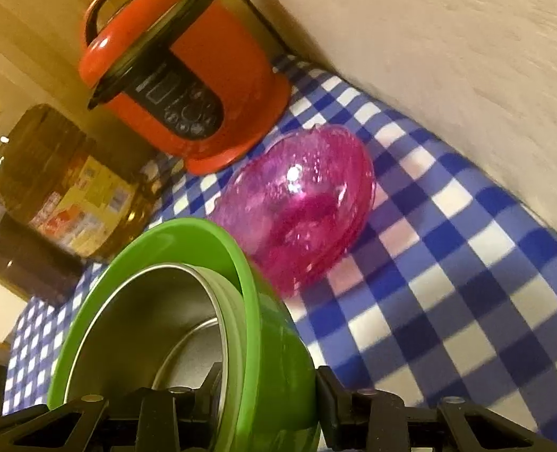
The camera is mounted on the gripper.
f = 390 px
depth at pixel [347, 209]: 30 centimeters
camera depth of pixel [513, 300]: 22 centimeters
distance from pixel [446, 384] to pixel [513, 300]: 7 centimeters
